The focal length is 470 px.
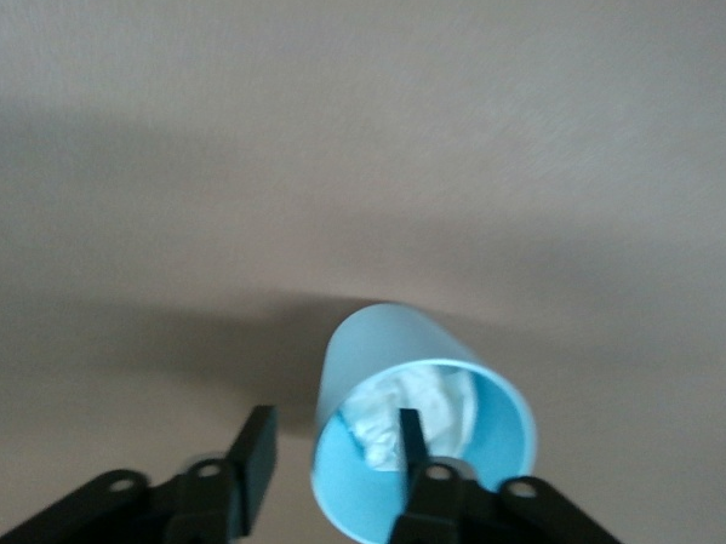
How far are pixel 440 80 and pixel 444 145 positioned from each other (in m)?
0.027

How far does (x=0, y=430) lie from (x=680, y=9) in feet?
1.162

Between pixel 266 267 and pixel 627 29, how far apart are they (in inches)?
7.30

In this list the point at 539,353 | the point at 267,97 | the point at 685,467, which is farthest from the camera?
the point at 685,467

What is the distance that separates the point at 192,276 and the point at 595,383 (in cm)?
21.0

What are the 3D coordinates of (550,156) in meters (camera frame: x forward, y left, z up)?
(0.209, -0.084, 0.052)

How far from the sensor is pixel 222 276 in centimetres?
20.8

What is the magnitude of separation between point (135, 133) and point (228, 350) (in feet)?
0.331

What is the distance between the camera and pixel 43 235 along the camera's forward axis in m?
0.194

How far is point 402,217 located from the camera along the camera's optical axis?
0.688 feet

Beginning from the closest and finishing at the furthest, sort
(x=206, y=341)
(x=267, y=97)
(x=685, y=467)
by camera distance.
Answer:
(x=267, y=97) → (x=206, y=341) → (x=685, y=467)

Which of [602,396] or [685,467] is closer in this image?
[602,396]

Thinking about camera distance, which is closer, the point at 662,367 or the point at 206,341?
the point at 206,341

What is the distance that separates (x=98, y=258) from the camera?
0.199 m

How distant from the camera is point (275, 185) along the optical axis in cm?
19.9

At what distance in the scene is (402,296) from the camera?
22.0cm

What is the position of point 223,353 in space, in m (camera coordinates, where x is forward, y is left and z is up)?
(0.218, 0.065, -0.038)

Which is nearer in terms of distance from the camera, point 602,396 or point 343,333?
point 343,333

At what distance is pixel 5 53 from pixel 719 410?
1.248 feet

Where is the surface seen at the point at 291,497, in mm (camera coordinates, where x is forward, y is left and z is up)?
(245, 38, -118)

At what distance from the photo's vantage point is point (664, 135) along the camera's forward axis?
0.698 feet

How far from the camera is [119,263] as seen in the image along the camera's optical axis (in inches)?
7.89

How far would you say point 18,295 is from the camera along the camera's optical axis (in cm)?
19.9
